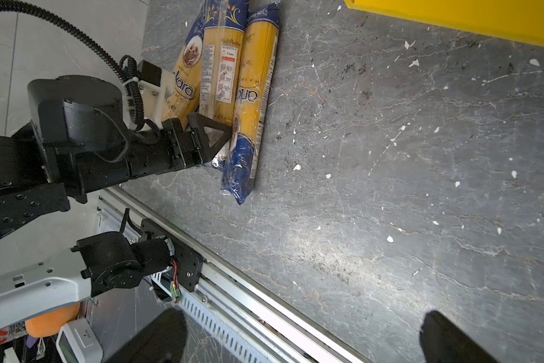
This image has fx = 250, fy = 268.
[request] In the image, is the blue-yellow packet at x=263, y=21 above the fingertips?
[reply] yes
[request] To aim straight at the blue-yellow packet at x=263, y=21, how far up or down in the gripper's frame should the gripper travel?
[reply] up 12.1 cm
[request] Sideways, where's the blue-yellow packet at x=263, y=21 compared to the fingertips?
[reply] left 5.5 cm
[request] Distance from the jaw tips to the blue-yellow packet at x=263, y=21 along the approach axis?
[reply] 36.7 cm
